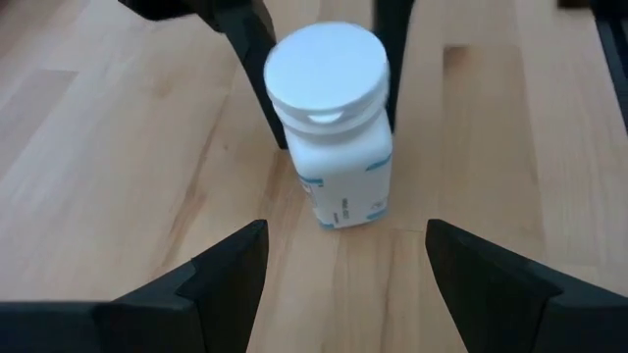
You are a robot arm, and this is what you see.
Judging by eye, point [610, 328] is 5cm from the camera.
The front-to-back separation from point [544, 118] back to point [13, 160] is 5cm.
The estimated depth of point [460, 98] from the camera is 19cm.
From the viewpoint of this photo, point [160, 202] is 18cm away.
The range from the camera to point [374, 288] is 15cm.
